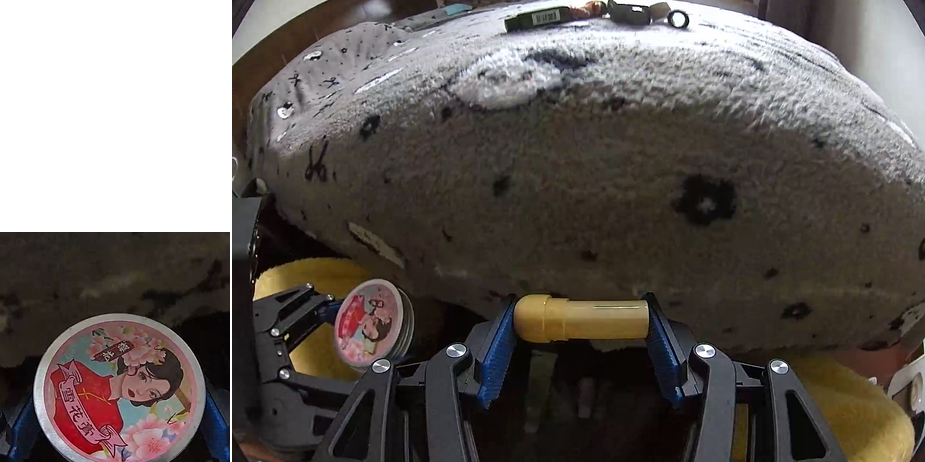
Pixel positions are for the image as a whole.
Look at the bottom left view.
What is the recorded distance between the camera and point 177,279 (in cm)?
17.2

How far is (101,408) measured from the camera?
0.274 feet

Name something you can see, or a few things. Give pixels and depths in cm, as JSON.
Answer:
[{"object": "round tin", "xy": [120, 393], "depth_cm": 8.6}]

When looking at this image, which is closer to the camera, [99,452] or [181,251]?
[99,452]

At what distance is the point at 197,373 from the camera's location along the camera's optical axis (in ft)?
0.294

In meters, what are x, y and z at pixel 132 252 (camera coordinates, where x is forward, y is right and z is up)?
(0.133, 0.010, 0.056)

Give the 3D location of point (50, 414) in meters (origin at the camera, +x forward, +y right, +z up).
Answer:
(0.081, -0.023, -0.025)

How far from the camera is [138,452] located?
0.249ft

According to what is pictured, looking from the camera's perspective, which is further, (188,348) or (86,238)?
(86,238)

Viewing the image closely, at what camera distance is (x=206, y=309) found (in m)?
0.229

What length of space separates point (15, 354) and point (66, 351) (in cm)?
13.2

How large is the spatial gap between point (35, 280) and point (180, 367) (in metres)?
0.097

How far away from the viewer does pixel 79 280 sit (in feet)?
0.469

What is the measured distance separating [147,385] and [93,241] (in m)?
0.082

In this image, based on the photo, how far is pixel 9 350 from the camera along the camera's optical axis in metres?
0.196

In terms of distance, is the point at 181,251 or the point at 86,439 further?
the point at 181,251

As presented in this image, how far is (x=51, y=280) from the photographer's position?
0.446 ft

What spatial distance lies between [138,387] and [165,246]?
94 millimetres
